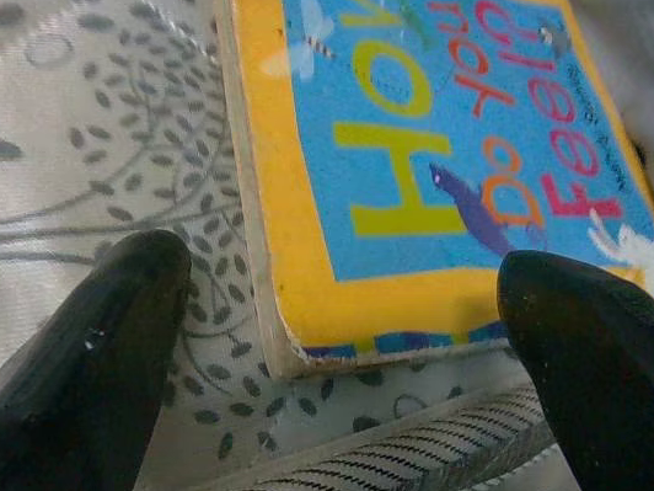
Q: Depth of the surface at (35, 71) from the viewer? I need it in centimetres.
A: around 10.8cm
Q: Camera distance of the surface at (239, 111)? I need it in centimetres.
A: around 12.3cm
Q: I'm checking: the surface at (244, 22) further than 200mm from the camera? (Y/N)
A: N
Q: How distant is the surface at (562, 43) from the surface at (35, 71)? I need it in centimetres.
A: around 20.9cm
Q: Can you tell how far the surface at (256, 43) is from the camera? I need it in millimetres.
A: around 132mm
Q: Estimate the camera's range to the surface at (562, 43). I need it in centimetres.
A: around 22.1cm
